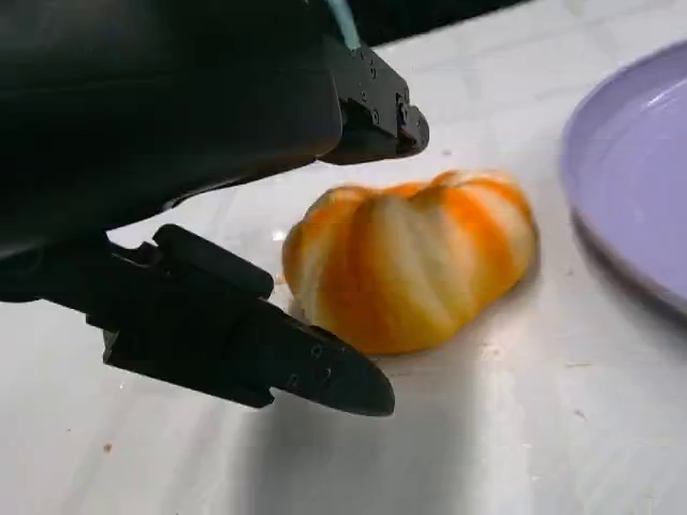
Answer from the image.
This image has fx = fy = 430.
the bread located at x=413, y=264 vs the plate located at x=634, y=184, which is further away Answer: The plate.
Any idea how far the spot at x=440, y=189 is from the plate located at x=634, y=184? Answer: 85 mm.
how far is it the bread located at x=413, y=264 to the spot at x=655, y=319 Answer: 87 mm.
Under 90 mm from the camera, the spot at x=647, y=170? Answer: No.
Compare the depth of the spot at x=527, y=476 and the spot at x=655, y=319. Which is farther? Answer: The spot at x=655, y=319.
What's the spatial distance between the spot at x=336, y=459 and the spot at x=527, y=476? Answer: 63 mm.
Where along the depth axis is the spot at x=521, y=390, counting from the camera? Answer: 145 mm.
